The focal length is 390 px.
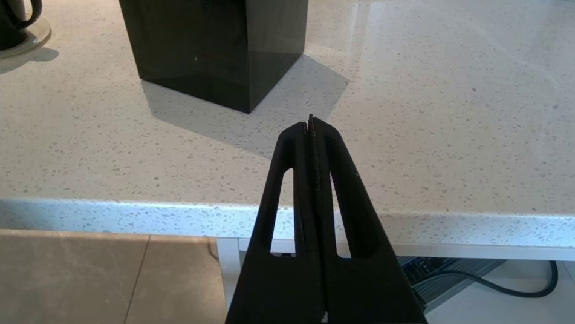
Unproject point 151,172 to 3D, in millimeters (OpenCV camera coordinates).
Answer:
(-101, 8, 289)

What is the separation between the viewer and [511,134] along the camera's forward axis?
0.338 m

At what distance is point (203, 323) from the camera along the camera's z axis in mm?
1016

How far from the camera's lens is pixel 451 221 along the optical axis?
27.7cm

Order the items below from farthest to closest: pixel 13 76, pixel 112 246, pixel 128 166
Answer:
pixel 112 246 > pixel 13 76 > pixel 128 166

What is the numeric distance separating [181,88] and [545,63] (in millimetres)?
393

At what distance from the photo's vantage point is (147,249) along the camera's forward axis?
1141 mm

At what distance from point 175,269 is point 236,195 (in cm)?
91.3

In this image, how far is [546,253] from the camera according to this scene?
0.301 metres

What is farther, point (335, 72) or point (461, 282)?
point (461, 282)

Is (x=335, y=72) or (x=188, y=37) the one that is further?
(x=335, y=72)

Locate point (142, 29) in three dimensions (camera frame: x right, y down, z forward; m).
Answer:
(-0.124, -0.113, 0.326)

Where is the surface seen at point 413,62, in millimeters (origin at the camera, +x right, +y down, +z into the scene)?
(136, -106, 415)

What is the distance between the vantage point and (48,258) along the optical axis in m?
1.103

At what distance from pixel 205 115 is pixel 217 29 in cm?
7.9

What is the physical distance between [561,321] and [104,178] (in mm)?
1285

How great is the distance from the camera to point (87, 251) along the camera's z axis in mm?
1124

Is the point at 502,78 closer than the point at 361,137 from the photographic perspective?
No

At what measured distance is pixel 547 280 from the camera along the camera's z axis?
3.787 feet

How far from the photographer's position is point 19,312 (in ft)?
3.307

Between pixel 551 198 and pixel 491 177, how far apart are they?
42mm

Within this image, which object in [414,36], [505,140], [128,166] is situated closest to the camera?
[128,166]

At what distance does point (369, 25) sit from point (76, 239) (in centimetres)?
109.2
